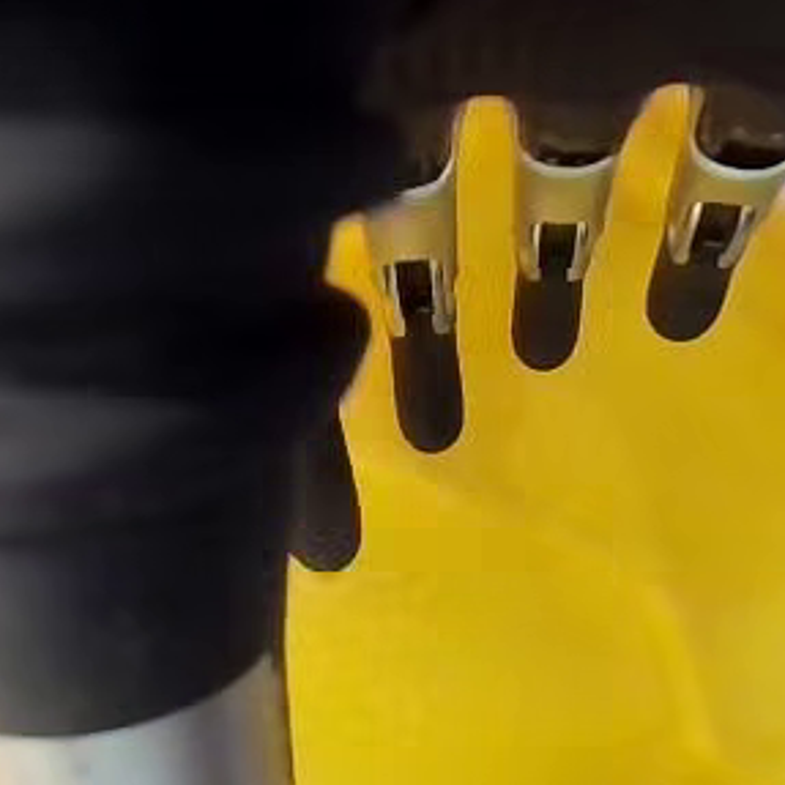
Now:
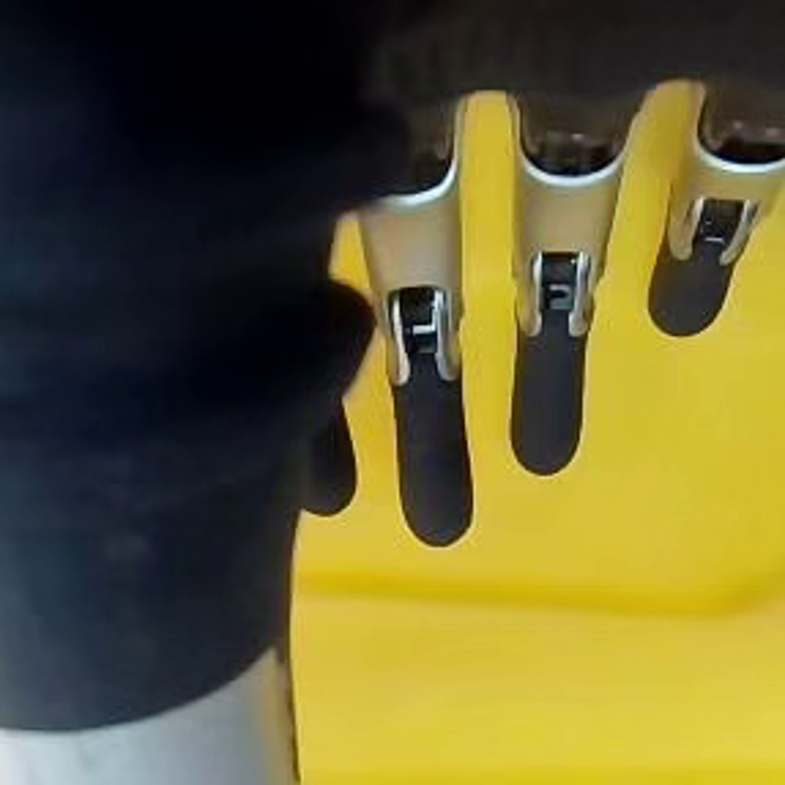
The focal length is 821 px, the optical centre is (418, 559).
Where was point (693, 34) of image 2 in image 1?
on the gripper
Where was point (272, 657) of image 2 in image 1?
on the gripper
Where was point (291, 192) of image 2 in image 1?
on the gripper
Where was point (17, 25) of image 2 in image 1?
on the gripper
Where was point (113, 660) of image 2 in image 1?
on the gripper
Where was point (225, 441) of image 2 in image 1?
on the gripper
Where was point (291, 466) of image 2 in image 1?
on the gripper
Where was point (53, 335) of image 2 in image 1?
on the gripper
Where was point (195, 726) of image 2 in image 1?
on the gripper
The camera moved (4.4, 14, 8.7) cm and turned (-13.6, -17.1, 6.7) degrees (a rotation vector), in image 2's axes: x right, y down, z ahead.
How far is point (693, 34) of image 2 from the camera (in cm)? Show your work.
In image 1: it moves with the camera, so can't triangulate
Estimated depth ≈ 5.7 cm
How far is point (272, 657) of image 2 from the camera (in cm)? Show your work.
In image 1: it moves with the camera, so can't triangulate
Estimated depth ≈ 6.6 cm
